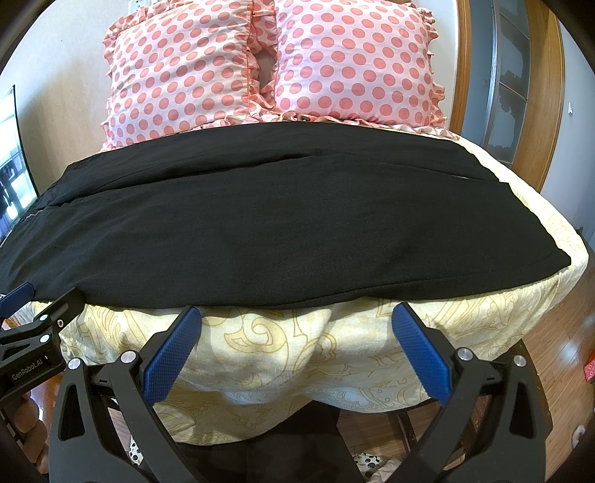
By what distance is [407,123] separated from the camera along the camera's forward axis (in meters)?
0.421

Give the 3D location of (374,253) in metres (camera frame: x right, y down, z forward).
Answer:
(0.046, 0.007, 0.130)

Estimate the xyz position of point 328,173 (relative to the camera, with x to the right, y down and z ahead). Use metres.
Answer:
(0.031, -0.066, 0.215)

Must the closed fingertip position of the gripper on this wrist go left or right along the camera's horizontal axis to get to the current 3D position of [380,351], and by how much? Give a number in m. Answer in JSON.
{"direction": "right", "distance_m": 0.042}

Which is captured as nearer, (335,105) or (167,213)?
(167,213)

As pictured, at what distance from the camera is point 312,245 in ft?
0.467

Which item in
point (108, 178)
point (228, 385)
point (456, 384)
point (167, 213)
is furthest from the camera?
point (108, 178)

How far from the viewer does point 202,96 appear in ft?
1.311

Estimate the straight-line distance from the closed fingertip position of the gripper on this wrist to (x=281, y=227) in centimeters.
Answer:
5.6

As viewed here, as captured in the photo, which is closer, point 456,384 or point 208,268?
point 456,384

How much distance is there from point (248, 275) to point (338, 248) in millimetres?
56

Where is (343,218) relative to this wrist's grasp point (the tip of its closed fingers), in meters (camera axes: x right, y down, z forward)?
(0.032, -0.053, 0.032)

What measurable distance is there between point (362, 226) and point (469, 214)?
0.116m

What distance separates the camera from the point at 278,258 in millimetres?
134

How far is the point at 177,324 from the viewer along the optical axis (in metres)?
0.086

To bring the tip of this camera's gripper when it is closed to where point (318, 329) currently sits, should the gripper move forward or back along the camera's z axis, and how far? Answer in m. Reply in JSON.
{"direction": "back", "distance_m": 0.026}

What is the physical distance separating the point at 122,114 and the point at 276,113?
40.0 centimetres

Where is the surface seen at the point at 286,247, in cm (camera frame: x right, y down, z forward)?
(-0.7, 0.4, 14.3)

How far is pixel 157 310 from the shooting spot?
112mm

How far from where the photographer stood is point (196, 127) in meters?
0.436

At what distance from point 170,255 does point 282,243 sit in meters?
0.079

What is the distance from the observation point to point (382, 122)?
0.427 metres

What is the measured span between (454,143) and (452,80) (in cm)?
43.0

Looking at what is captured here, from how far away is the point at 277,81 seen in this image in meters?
0.437

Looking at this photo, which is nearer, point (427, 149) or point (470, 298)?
point (470, 298)

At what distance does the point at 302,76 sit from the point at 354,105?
0.417ft

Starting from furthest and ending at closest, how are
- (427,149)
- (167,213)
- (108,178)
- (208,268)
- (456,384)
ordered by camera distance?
1. (427,149)
2. (108,178)
3. (167,213)
4. (208,268)
5. (456,384)
